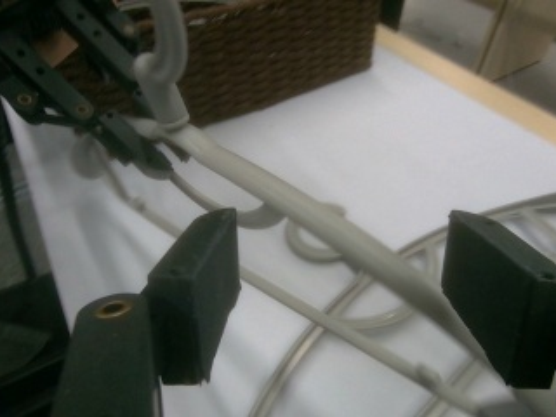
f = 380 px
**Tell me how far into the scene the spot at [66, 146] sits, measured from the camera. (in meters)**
about 0.408 meters

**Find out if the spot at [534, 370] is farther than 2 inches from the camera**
yes

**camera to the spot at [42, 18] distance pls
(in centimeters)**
about 19.4 centimeters

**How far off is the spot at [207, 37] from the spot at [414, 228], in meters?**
about 0.265 meters

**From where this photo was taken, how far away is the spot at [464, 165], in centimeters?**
about 38.1 centimeters

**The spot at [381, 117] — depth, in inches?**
about 17.3 inches

